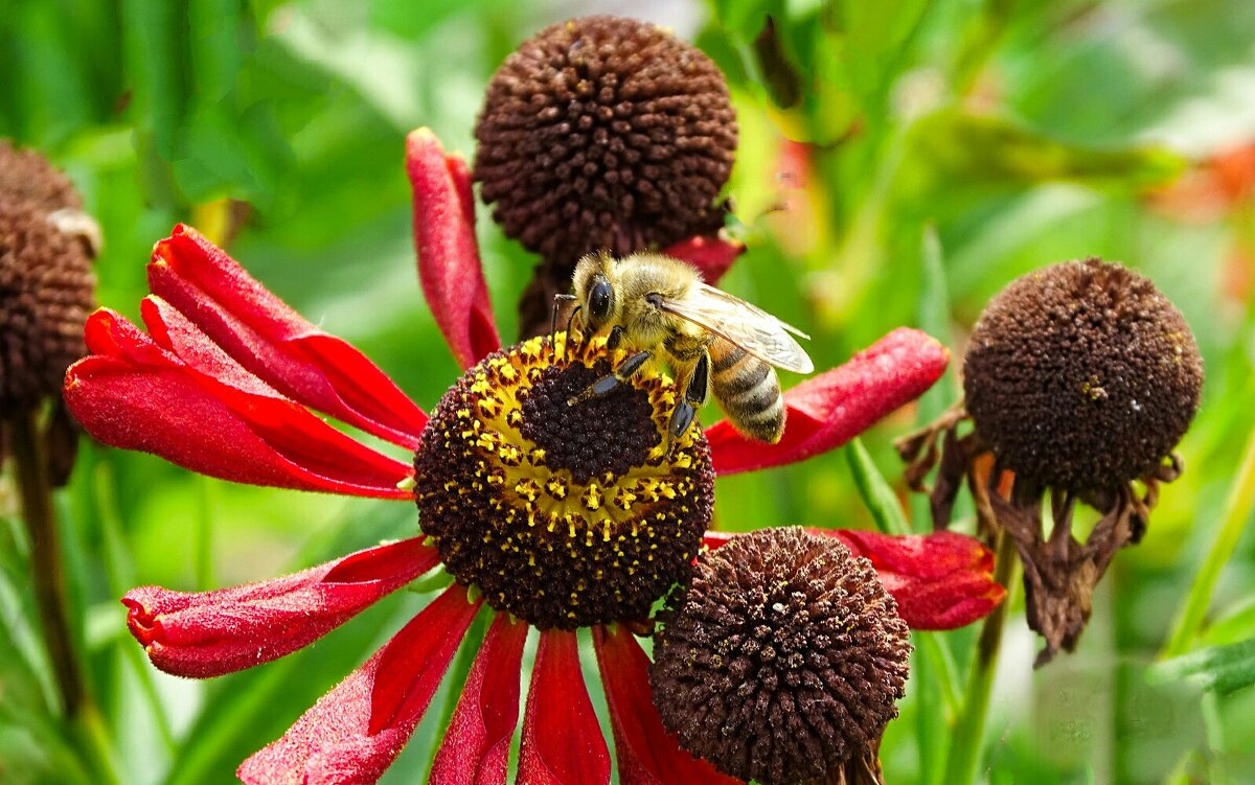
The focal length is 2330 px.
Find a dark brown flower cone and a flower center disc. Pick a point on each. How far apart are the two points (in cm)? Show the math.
Dark brown flower cone: at (1063, 428), depth ≈ 11.9 cm
Flower center disc: at (563, 485), depth ≈ 11.7 cm
Gap in the image plane ≈ 2.6 cm
Depth gap = 11.9 - 11.7 = 0.2 cm
Straight-line distance = sqrt(gap in the image plane^2 + depth gap^2) = sqrt(2.6^2 + 0.2^2) = 2.6 cm
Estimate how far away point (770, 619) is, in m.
0.110
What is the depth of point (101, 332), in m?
0.114
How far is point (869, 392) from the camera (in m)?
0.127
